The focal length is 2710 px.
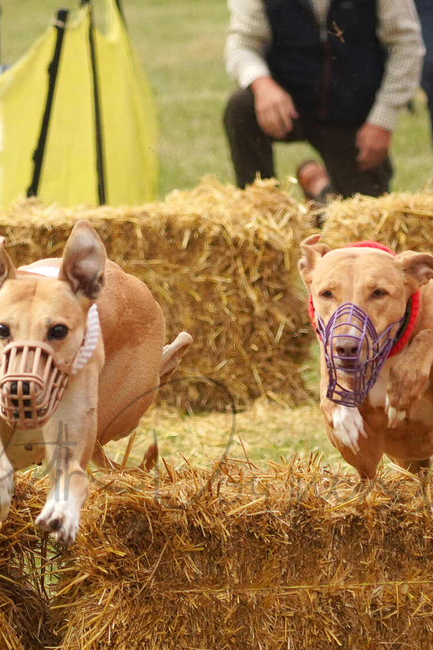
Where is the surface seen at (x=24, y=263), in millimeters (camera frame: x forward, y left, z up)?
(12580, 889, 286)

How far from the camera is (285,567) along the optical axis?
21.1 feet

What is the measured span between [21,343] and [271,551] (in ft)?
3.07

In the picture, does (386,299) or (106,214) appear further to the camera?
(106,214)

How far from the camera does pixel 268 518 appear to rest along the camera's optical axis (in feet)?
20.8

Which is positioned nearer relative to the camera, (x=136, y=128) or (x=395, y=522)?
(x=395, y=522)

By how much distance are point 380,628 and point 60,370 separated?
1105 millimetres

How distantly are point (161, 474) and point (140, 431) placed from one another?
554cm

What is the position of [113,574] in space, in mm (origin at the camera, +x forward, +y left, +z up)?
(6410, 243, -590)

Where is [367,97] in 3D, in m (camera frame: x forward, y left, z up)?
(14.90, -0.83, 1.24)

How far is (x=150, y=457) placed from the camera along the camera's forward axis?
23.7 ft

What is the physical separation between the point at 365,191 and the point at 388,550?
9335mm

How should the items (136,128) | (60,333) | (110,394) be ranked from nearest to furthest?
(60,333)
(110,394)
(136,128)

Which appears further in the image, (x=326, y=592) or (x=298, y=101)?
(x=298, y=101)

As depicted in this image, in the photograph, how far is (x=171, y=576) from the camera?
642cm

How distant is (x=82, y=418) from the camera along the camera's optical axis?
631 centimetres

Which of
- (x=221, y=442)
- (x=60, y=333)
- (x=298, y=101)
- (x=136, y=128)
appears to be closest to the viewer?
(x=60, y=333)

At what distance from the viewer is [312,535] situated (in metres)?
6.39

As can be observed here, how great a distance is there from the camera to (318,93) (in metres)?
14.9

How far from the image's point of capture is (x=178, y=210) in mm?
12729

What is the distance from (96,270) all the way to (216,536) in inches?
27.3

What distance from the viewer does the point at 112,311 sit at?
7.06 m

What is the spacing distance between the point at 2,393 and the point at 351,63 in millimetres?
9214
